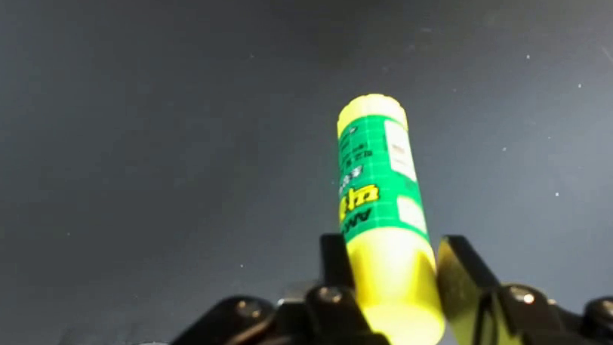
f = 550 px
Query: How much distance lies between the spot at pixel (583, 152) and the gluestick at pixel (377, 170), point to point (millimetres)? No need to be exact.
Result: 182 millimetres
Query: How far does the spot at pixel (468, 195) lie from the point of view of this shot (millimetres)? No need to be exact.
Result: 331 millimetres
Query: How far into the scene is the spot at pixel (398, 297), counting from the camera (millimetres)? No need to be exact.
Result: 150 millimetres
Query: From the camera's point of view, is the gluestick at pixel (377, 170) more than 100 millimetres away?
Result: yes
